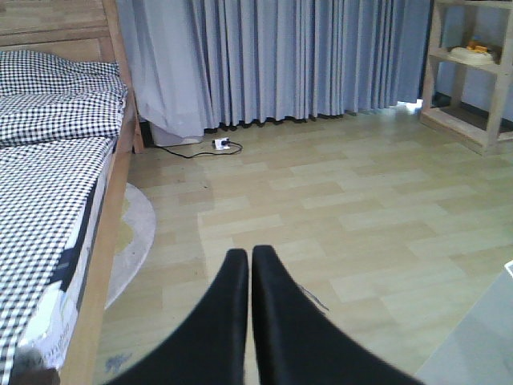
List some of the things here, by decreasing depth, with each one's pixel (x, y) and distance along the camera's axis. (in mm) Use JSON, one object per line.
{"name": "wooden shelf", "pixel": [446, 118], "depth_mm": 2657}
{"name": "white power strip", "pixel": [220, 143], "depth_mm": 2610}
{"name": "gray curtain", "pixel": [196, 66], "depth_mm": 2578}
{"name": "wooden shelf", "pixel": [442, 54], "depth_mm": 2493}
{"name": "wooden bed", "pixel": [74, 30], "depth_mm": 1958}
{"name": "black white checkered bedding", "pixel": [21, 71], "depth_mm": 1803}
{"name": "round rug", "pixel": [137, 228], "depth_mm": 1786}
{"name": "black white checkered bedding", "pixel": [25, 119], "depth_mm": 1452}
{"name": "black white checkered bedding", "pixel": [44, 188], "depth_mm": 1156}

